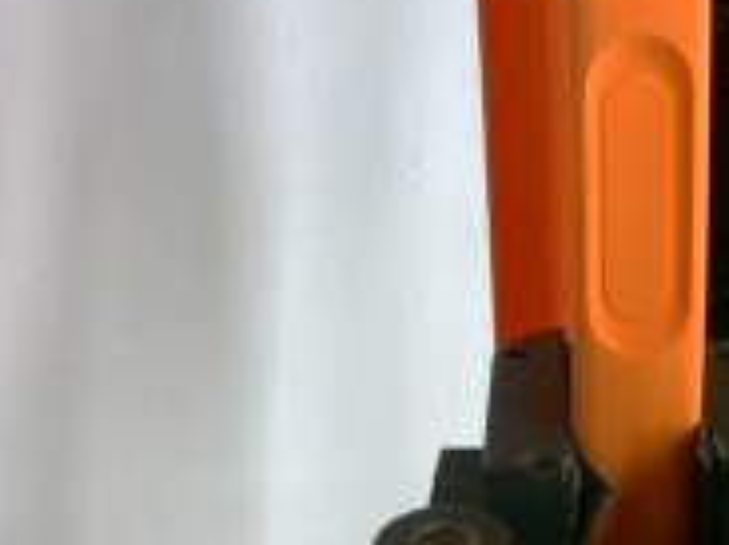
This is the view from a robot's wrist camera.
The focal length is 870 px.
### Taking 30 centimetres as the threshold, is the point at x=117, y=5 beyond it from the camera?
No.

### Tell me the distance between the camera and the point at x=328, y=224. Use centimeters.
Estimated at 24.9 centimetres.

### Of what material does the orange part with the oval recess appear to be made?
It appears to be made of smooth, molded plastic.

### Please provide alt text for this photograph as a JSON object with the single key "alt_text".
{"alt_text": "Close-up of an orange part with a rounded oblong recess, held in a black mount beside a pale, softly shaded surface."}

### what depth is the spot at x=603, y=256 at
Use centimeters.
It's 7.7 centimetres away.

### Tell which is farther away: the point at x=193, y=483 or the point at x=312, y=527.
The farther one is the point at x=312, y=527.

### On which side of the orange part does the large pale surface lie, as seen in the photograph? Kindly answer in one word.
Left

